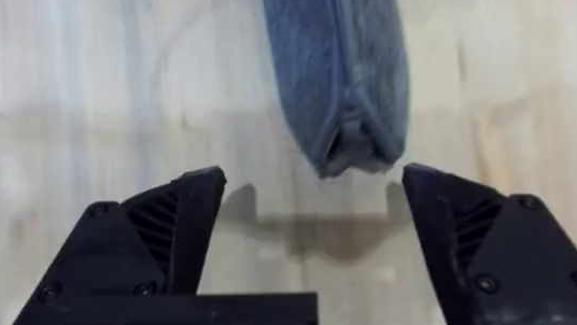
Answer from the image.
Can you tell how far the bag seen at (338, 58) is from the camera?
A: 20.7 cm
B: 12.5 cm
C: 57.3 cm
D: 34.4 cm
=> A
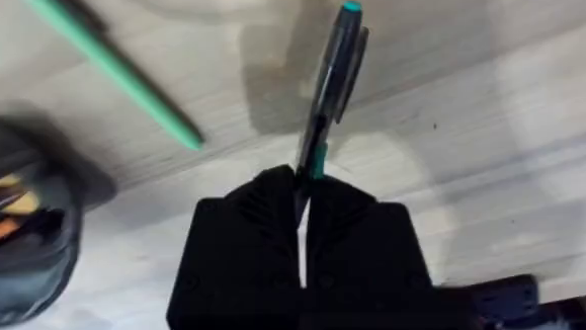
Can you tell how far pixel (501, 251) is from the camera?
A: 17.5 cm
B: 32.5 cm
=> B
